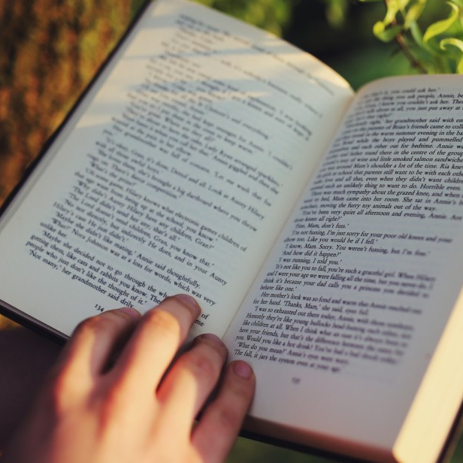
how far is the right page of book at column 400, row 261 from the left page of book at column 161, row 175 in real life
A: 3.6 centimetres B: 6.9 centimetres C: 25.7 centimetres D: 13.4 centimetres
D
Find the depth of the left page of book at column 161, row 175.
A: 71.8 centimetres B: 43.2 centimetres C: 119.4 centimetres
B
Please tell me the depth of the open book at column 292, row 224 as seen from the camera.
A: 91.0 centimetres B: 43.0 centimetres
B
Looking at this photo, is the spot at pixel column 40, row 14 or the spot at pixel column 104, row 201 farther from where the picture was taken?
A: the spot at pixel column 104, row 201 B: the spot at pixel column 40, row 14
B
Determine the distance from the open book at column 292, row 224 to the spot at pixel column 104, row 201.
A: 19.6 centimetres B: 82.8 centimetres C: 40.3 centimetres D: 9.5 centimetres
D
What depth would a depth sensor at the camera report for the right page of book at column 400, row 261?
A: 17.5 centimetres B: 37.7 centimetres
B
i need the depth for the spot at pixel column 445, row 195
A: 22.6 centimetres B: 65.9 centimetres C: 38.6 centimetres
C
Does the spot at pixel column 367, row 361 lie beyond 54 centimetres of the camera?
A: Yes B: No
B
